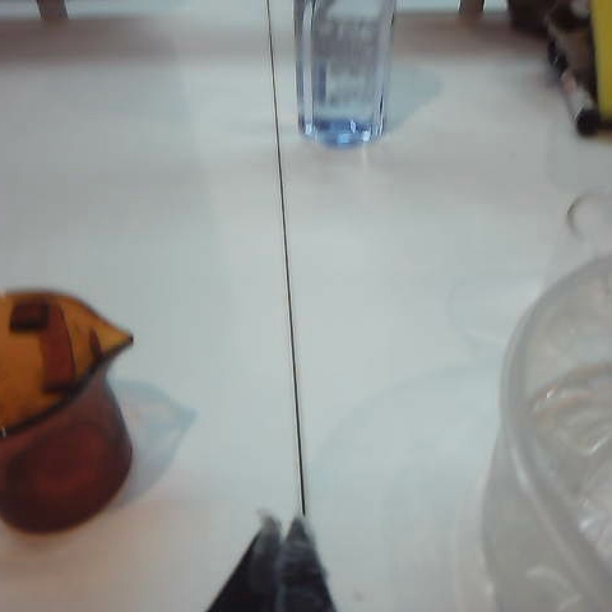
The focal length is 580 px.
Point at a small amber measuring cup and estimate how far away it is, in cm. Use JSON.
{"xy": [56, 413], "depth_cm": 16.3}
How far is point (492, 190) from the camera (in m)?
0.36
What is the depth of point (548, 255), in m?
0.31
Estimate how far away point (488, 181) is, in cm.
36.5
